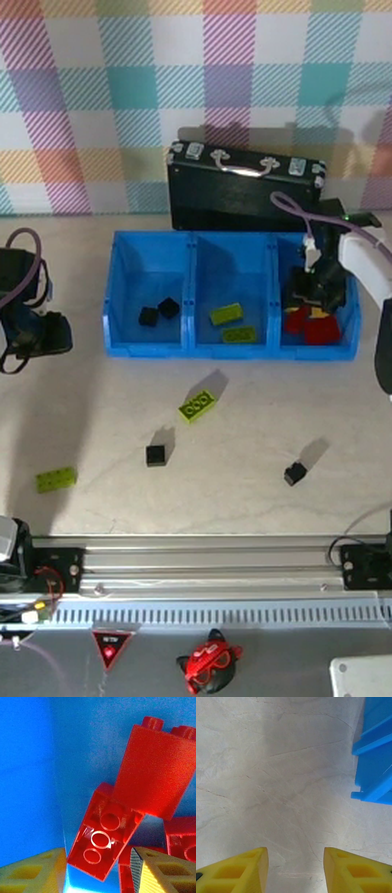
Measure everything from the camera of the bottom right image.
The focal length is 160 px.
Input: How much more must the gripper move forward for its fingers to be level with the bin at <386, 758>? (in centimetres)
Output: 7.8
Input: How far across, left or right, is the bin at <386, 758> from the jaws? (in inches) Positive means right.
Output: 3.3
